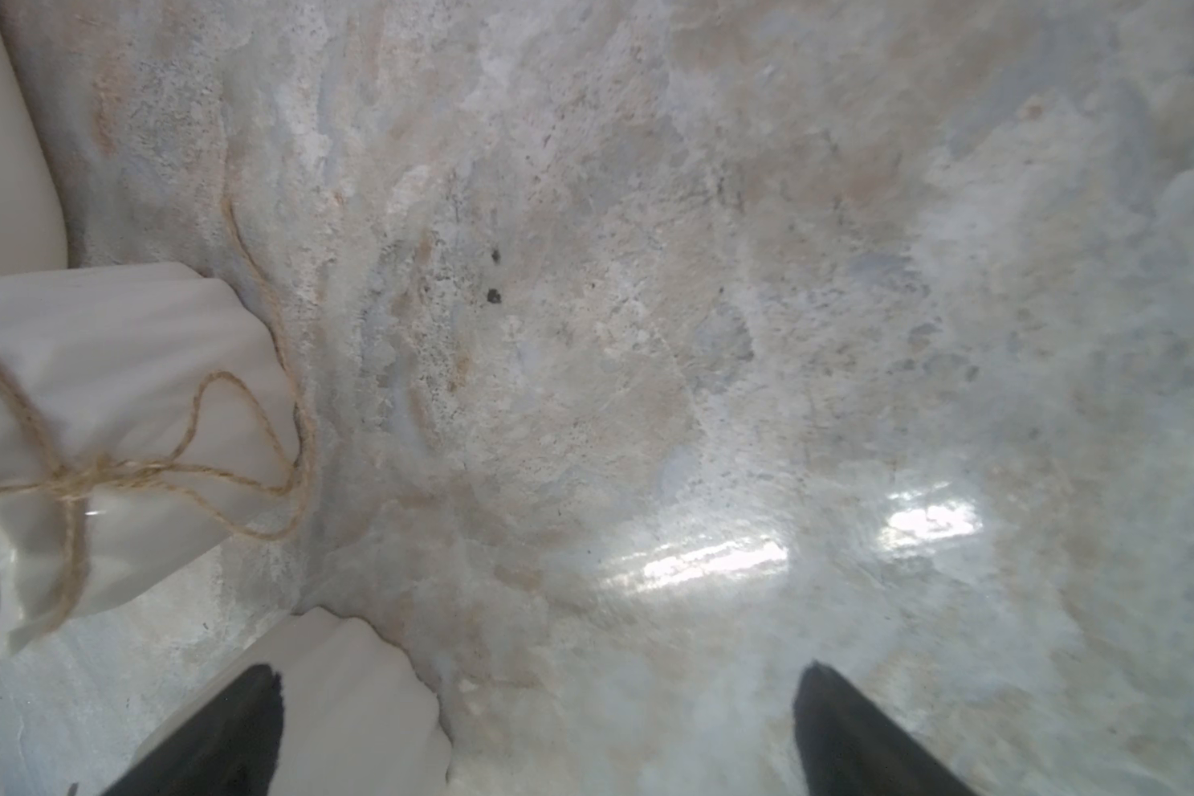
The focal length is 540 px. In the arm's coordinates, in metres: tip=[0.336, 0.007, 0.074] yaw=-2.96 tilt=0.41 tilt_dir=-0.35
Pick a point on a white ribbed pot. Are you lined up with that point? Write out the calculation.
White ribbed pot: at (111, 341)
Where the gripper would land: (639, 507)
Offset right in the picture: about -0.139 m
Offset up in the picture: about 0.046 m
Picture right, in the arm's axes = (cos(yaw), sin(yaw)) = (cos(-2.96), sin(-2.96)) = (-0.984, -0.181)
Picture up, in the arm's axes = (-sin(yaw), cos(yaw)) = (0.181, -0.984)
Move = offset right * picture right + offset up * picture up = -0.139 * (-0.984, -0.181) + 0.046 * (0.181, -0.984) = (0.145, -0.020) m
Target = tip + move = (0.336, 0.007) + (0.145, -0.020) = (0.481, -0.013) m
Distance to move = sqrt(0.145^2 + (-0.020)^2) = 0.146 m
Lined up (within 0.02 m)? 0.146 >= 0.02, so no
